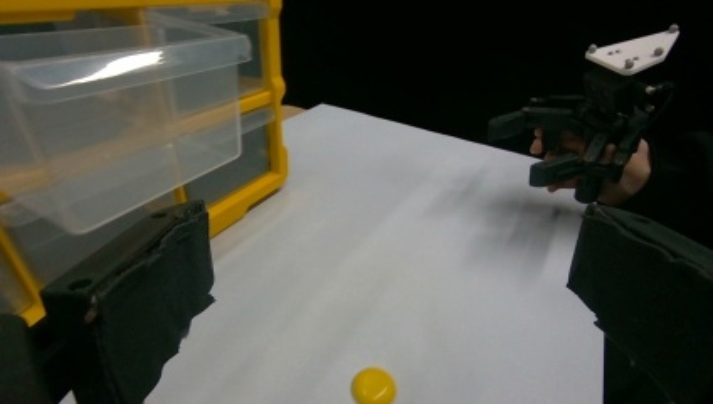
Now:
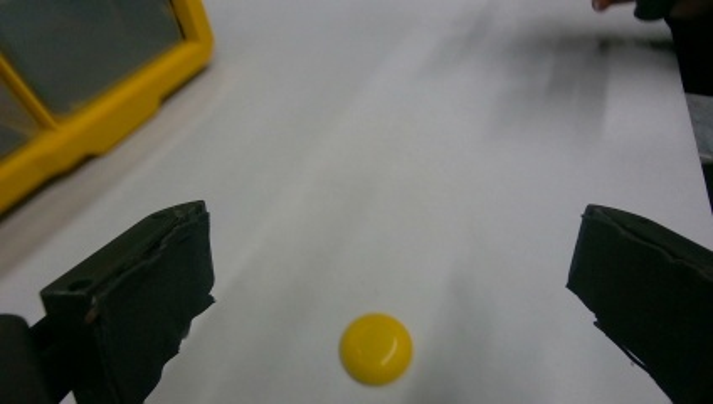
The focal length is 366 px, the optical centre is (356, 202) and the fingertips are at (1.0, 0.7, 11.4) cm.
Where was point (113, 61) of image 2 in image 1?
[229, 182]
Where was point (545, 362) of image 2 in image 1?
out of view
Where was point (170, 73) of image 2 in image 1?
[258, 192]
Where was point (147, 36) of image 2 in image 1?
[250, 168]
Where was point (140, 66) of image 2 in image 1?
[242, 186]
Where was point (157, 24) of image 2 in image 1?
[257, 161]
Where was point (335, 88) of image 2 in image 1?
[366, 217]
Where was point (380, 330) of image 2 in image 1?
[378, 377]
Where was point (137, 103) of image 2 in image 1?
[235, 209]
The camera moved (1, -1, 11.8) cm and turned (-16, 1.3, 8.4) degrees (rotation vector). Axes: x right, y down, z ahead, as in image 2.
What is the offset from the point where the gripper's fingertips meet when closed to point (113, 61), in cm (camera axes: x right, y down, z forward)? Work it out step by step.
Match in image 1: (229, 182)
Lens distortion: small
Corrected for the turn = (229, 182) rotated by (16, -1.3, -8.4) degrees = (204, 96)
Parallax in x = 204 - 113 = 91 px
Pixels from centre = 204 - 356 = -152 px
Depth = (focal length * move right - pixels from centre * move ahead) / parallax = (366 * 1 - (-152) * 11.8) / 91 = (366 - (-1793.6)) / 91 = 2159.6 / 91 = 23.7 cm
Right of the camera: about -15.9 cm
Down from the camera: about -9.2 cm
From the fingertips = (right, down, depth) - fingertips = (-15.9, -9.2, 23.7) - (1.0, 0.7, 11.4) = (-16.9, -9.9, 12.3) cm
If I closed now, would that point be between the fingertips? no
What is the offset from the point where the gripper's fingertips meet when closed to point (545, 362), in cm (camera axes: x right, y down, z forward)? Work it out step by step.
Match in image 1: out of view, so can't triangulate
Depth: about 14.6 cm
Right of the camera = (x - centre x) * depth / focal length = (545 - 356) * 14.6 / 366 = 7.5 cm
Down from the camera = (y - centre y) * depth / focal length = (362 - 202) * 14.6 / 366 = 6.4 cm
From the fingertips = (right, down, depth) - fingertips = (7.5, 6.4, 14.6) - (1.0, 0.7, 11.4) = (6.5, 5.7, 3.2) cm
If I closed now, would that point be between the fingertips? no
